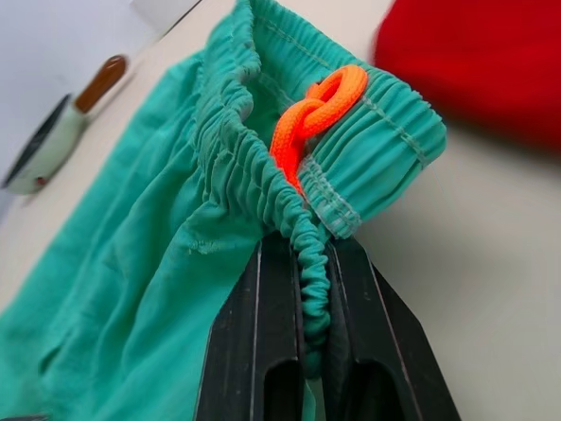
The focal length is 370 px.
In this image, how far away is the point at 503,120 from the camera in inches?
4.34

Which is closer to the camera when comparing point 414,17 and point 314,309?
point 314,309

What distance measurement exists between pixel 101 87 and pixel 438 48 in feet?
1.877

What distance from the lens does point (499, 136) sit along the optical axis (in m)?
0.112

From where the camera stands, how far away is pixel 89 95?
582 mm

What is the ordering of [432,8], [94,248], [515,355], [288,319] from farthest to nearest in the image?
[94,248] > [432,8] > [515,355] > [288,319]

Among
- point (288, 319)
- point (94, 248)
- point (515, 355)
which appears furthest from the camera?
point (94, 248)

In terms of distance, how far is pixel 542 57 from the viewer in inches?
4.19

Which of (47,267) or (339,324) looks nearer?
(339,324)

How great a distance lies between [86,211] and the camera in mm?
225

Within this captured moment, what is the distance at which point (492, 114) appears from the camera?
0.112m

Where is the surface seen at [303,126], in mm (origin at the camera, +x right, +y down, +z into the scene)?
(5, -19, 85)

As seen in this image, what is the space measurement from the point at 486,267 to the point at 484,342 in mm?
19

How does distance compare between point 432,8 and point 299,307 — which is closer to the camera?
point 299,307

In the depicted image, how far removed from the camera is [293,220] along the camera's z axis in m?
0.077

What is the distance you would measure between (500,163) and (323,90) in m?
0.058

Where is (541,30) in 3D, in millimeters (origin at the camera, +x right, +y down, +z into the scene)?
(79, -54, 110)

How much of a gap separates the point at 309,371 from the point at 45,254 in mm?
231

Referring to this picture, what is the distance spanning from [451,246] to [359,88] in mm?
50

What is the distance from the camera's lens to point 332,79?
0.089 m

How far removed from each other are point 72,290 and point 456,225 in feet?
0.678

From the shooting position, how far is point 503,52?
115 mm

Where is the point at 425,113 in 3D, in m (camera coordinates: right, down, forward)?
(0.032, -0.021, 0.080)
